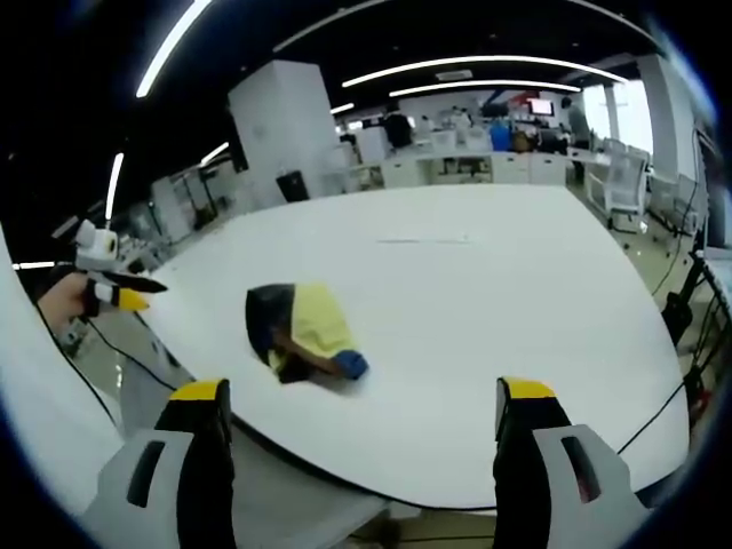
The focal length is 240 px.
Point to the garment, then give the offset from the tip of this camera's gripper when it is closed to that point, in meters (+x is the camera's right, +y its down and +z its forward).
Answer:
[300,332], offset (-0.110, 0.035, 0.245)

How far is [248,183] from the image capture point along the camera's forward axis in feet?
10.888

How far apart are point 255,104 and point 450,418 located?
12.261ft

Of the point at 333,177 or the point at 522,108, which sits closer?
the point at 333,177

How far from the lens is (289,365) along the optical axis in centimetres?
37.2

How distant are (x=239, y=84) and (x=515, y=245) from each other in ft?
12.872

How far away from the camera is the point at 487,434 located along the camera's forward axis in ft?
0.681

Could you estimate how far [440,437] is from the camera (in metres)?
0.225

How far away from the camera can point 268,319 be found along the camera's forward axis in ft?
1.241

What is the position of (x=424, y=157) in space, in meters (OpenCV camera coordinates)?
(0.642, -1.212, 2.222)

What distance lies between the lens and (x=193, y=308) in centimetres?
65.9

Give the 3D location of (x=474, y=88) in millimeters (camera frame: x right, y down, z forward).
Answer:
(2862, -4784, 4335)

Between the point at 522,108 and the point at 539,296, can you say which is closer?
the point at 539,296

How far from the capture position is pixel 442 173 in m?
4.356

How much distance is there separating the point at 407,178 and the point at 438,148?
47.6 centimetres

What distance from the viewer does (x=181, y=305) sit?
70.7 cm

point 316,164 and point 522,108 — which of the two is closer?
point 316,164

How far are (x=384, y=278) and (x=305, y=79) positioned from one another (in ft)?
11.798
